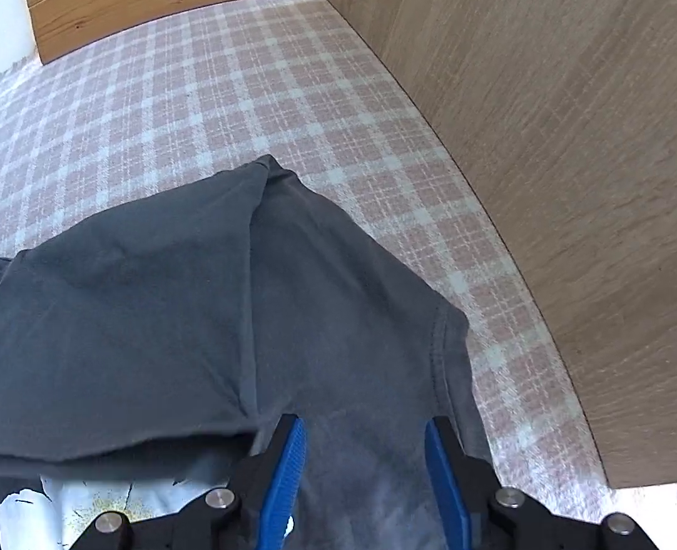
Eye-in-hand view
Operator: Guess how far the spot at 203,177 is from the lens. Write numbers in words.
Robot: Twenty-eight centimetres.
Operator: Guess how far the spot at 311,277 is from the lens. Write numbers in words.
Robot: Twenty-three centimetres.
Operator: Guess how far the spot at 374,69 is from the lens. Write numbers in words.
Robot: Thirty-four centimetres.
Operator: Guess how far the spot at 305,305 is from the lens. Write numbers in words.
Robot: Twenty-two centimetres.
